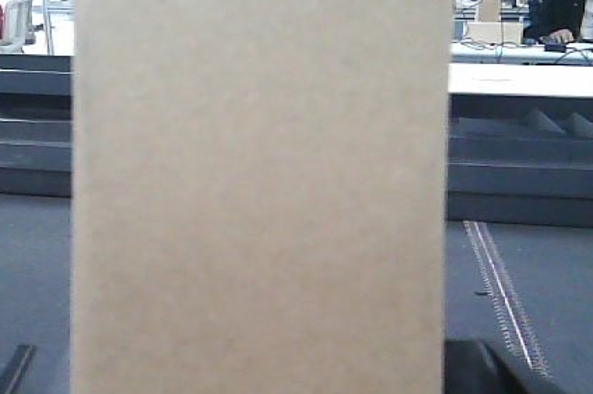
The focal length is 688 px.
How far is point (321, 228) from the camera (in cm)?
8.6
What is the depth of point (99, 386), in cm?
8.7
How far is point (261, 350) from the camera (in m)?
0.087
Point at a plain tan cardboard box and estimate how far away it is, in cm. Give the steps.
Position in the image: (263, 167)
Edges: (73, 222), (444, 222)
Size in the image = 444 - 73 = 371 px
True size ≈ 4.7 cm
Distance from the camera = focal length · true size / size in the image = 688 · 4.7 / 371 = 8.7 cm
